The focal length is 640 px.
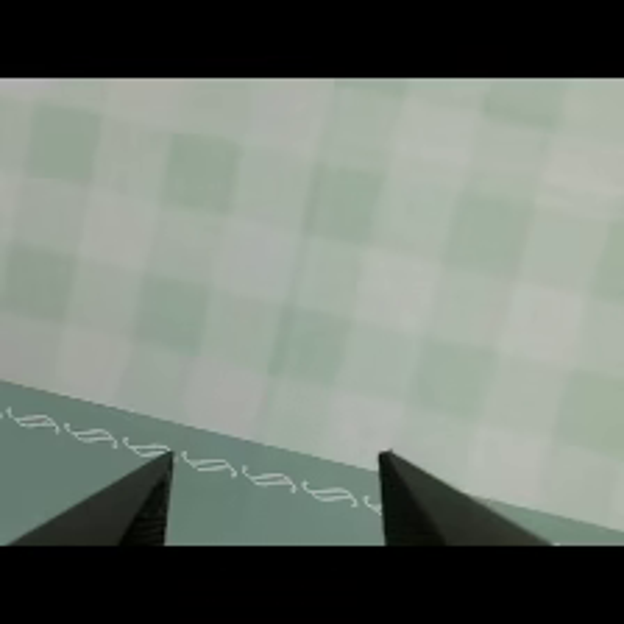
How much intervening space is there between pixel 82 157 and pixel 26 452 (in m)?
0.170

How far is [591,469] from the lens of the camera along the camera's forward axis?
342 mm

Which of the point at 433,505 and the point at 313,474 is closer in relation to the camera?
the point at 433,505

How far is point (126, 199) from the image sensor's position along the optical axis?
354 millimetres

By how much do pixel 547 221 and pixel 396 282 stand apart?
0.083 metres

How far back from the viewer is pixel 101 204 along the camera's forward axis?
355 mm

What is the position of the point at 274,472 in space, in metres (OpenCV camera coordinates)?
(0.002, 0.070, 0.355)

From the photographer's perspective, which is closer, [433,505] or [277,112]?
[433,505]

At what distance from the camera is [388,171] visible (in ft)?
1.110

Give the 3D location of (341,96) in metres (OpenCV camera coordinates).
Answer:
(0.037, -0.132, 0.337)

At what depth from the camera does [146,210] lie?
0.353m

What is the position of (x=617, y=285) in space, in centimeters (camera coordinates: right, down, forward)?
(18.1, -3.2, 33.4)

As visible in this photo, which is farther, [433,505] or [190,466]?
[190,466]

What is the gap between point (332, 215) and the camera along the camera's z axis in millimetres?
344

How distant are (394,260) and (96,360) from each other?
174 millimetres

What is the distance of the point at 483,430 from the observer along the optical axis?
345 mm

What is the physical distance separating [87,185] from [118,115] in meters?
0.041

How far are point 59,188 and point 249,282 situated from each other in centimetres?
11.9

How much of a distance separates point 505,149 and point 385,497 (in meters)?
0.224

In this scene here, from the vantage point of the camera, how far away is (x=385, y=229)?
34.1cm

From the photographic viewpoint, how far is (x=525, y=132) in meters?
0.332
